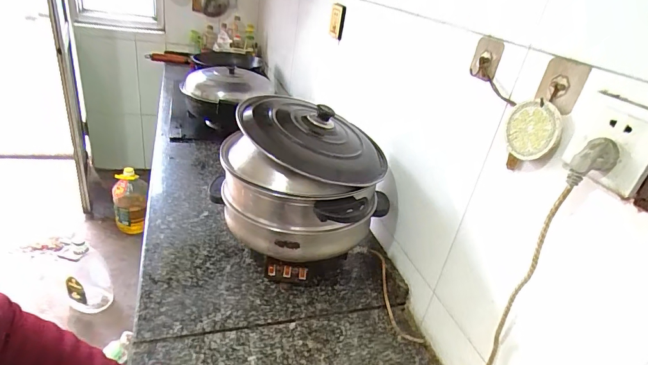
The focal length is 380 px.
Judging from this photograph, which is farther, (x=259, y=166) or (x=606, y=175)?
(x=259, y=166)

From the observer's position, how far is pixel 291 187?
69.3 cm

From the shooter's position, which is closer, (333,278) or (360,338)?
(360,338)

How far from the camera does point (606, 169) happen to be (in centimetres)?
42.1

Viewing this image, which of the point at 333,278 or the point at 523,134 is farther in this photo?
the point at 333,278

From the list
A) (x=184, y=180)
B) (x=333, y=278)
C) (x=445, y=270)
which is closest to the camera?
(x=445, y=270)

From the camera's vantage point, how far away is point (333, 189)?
67.3 centimetres

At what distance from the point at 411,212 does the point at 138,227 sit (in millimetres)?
1676

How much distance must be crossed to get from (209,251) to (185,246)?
5.6cm

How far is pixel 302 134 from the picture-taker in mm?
740

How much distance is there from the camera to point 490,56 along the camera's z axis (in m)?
0.610

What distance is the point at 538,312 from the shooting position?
0.527 m

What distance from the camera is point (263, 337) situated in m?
0.701

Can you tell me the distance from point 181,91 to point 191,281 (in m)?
0.881

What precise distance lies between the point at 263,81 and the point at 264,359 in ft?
3.463

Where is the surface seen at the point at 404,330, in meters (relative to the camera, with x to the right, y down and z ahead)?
(0.158, 0.290, 0.752)

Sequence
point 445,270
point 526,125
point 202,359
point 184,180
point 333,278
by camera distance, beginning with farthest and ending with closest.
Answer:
point 184,180 → point 333,278 → point 445,270 → point 202,359 → point 526,125

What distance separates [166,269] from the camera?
0.810 meters

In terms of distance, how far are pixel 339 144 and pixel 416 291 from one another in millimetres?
352

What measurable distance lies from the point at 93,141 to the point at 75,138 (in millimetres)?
836

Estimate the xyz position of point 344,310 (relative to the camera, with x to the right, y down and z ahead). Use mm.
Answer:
(43, 263, 785)

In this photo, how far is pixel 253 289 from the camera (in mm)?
792

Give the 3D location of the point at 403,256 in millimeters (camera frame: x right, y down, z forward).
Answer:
(176, 165, 852)
